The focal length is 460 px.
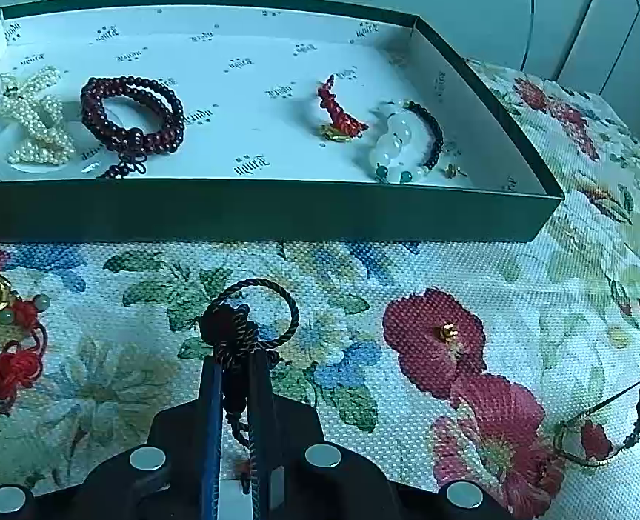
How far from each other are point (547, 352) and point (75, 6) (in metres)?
0.364

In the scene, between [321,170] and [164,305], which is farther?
[321,170]

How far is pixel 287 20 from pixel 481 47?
0.777ft

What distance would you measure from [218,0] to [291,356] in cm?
26.2

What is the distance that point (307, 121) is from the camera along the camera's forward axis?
252mm

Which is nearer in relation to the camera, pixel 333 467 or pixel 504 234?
pixel 333 467

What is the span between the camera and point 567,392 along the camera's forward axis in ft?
0.581

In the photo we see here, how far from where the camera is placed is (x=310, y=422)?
8.7 cm

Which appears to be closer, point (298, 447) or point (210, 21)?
point (298, 447)

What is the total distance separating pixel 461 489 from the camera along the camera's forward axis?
0.219 feet

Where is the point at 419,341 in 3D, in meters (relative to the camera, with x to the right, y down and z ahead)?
(0.041, 0.032, 0.178)

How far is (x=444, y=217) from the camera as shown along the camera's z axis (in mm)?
198

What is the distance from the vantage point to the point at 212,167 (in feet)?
0.692

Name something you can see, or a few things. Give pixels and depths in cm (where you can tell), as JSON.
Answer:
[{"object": "white gourd bracelet", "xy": [404, 142]}, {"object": "green box", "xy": [209, 208], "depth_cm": 16.6}, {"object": "small gold stud", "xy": [446, 330], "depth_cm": 18.1}, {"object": "chain", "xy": [615, 450]}, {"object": "dark red bead bracelet", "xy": [132, 113]}, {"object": "red knot charm", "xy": [337, 113], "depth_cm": 24.1}]

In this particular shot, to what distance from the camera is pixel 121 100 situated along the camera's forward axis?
0.233 meters

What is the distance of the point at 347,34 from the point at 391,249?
21.1 centimetres

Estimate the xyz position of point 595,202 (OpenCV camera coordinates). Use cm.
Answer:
(20.1, -3.9, 28.3)

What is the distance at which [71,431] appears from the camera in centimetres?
12.3
